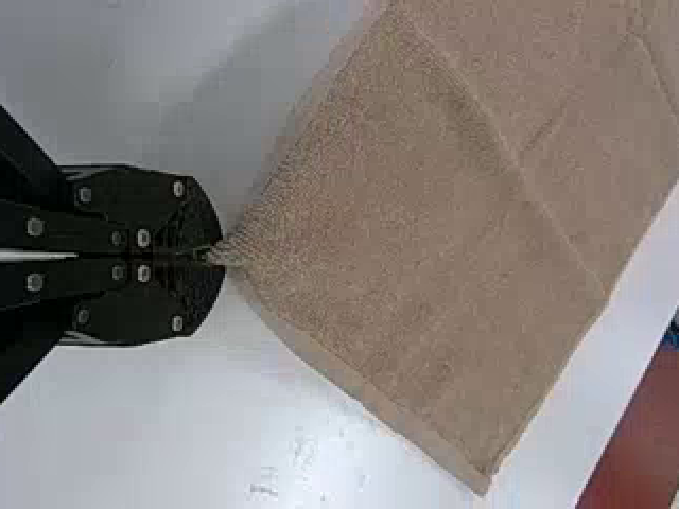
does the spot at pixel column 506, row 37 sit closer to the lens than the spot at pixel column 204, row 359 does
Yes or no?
no
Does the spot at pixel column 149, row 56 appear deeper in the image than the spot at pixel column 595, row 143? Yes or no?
no
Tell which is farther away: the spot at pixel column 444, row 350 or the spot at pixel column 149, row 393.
spot at pixel column 444, row 350
